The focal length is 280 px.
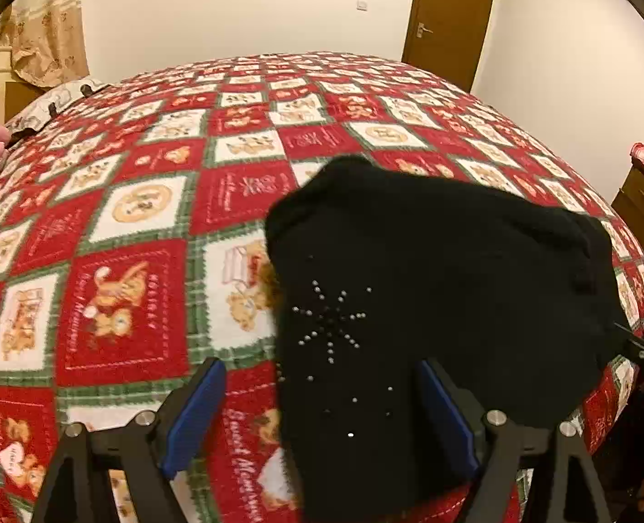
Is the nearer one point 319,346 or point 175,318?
point 319,346

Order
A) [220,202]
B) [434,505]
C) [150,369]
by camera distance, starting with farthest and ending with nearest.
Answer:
[220,202], [150,369], [434,505]

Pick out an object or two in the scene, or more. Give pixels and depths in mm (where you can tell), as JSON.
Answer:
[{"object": "black pants", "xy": [441, 312], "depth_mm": 121}, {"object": "brown door", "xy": [446, 24]}, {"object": "red patchwork bedspread", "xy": [122, 257], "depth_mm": 156}]

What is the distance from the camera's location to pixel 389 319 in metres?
0.118

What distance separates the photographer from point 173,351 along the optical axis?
124 millimetres

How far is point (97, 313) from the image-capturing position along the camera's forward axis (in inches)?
5.02

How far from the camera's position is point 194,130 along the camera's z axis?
318 millimetres

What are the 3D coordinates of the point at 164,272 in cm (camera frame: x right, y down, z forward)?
(-9.8, 0.5, 15.4)

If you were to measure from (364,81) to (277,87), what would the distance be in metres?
0.208

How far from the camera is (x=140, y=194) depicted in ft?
0.666

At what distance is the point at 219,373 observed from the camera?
103 mm

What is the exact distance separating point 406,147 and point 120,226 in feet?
0.994

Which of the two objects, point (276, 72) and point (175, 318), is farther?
point (276, 72)

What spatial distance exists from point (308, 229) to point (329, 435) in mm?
96

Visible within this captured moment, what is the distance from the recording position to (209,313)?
0.141 meters

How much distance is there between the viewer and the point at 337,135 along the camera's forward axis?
0.317 meters

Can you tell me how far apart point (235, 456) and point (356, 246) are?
11.4 cm

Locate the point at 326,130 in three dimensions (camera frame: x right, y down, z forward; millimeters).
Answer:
(6, -166, 327)
